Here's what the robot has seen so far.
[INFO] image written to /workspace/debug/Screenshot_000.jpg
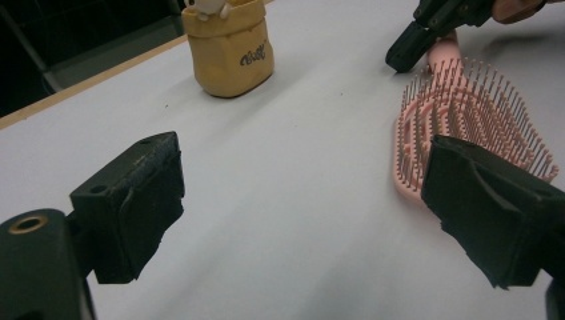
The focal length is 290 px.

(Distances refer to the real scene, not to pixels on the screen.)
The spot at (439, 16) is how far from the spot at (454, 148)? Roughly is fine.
It's about 21 cm.
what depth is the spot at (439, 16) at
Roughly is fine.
About 23 cm.
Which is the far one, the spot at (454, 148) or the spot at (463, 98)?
The spot at (463, 98) is the more distant one.
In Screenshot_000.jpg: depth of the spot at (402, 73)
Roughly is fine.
28 cm, roughly.
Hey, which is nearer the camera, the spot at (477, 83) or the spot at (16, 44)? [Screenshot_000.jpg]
The spot at (477, 83) is closest.
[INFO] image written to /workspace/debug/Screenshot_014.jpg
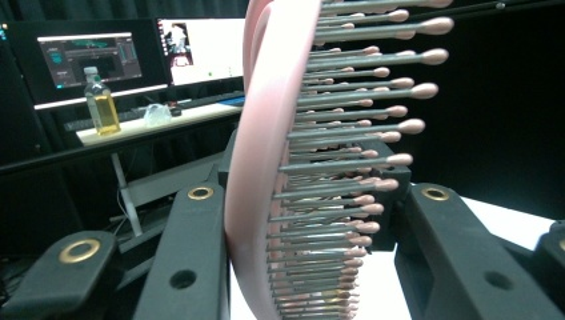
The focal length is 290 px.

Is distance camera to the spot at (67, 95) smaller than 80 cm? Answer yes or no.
No.
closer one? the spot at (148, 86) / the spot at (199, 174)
The spot at (148, 86) is nearer.
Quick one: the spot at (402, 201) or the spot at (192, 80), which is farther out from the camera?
My answer is the spot at (192, 80).
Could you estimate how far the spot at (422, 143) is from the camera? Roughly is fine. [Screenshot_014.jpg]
The camera is 120 cm from the spot at (422, 143).
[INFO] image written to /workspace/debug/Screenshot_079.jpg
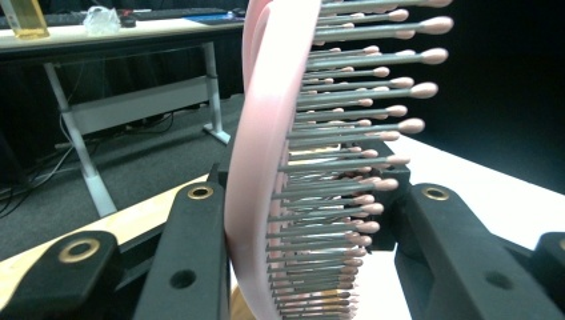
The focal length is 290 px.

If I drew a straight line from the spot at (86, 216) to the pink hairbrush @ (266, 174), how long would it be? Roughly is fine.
roughly 155 cm
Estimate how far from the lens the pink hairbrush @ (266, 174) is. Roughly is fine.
6 cm or so.
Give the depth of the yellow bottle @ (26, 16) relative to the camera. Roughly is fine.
That's 83 cm.
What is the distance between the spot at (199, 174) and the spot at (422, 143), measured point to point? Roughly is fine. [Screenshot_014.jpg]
Around 130 cm, point to point.
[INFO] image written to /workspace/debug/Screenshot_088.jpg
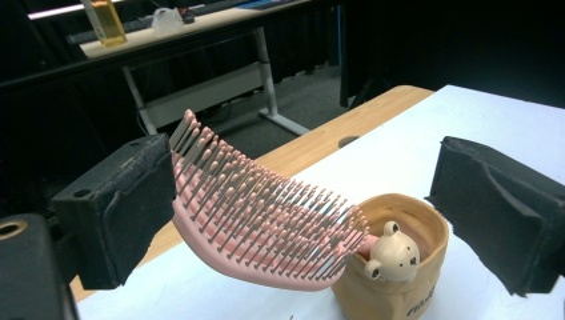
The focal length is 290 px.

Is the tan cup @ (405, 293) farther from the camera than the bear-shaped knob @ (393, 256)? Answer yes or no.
Yes.
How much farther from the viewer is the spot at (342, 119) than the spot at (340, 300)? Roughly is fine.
Roughly 32 cm farther from the camera.
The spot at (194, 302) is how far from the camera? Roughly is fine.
The camera is 26 cm from the spot at (194, 302).
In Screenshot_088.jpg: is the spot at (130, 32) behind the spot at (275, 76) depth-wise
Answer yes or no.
No.
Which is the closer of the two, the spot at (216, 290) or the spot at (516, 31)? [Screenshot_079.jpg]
the spot at (216, 290)
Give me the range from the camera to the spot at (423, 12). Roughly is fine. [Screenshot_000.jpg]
That's 25 cm.
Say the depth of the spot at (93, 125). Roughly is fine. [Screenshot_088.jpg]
The camera is 130 cm from the spot at (93, 125).
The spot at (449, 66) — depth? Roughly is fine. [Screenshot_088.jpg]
115 cm, roughly.
